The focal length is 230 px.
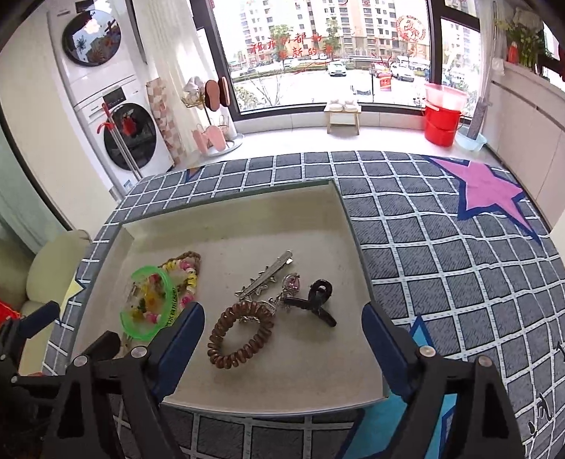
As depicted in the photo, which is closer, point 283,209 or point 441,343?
point 441,343

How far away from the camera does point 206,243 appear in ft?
0.812

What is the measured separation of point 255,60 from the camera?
1.485m

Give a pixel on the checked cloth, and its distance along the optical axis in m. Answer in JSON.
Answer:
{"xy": [437, 250], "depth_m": 0.192}

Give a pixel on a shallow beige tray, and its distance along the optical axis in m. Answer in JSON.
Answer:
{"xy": [221, 236], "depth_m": 0.250}

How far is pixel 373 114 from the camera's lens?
158.4 centimetres

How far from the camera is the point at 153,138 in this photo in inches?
56.90

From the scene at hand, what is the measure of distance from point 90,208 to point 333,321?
1091mm

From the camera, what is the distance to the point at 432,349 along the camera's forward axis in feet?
0.210

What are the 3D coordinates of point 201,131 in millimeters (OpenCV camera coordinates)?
(-630, -773, 1593)

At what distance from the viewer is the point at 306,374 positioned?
0.141 m

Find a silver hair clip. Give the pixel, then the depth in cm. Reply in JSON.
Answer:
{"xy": [265, 275], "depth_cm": 19.6}

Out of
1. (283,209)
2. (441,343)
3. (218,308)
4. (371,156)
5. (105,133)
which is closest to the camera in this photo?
(441,343)

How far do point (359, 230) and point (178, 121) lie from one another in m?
1.865

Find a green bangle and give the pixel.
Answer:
[148, 300]

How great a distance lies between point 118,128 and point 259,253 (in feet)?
4.995

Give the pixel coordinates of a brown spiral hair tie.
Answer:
[240,334]

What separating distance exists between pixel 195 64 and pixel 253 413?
6.659 feet

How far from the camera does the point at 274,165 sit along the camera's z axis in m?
0.341

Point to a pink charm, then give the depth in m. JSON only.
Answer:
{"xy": [291, 283], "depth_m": 0.181}

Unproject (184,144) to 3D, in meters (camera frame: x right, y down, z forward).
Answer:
(-0.828, -0.735, 1.734)

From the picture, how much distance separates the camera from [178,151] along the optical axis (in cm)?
171.8

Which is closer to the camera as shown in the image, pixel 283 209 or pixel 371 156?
pixel 283 209
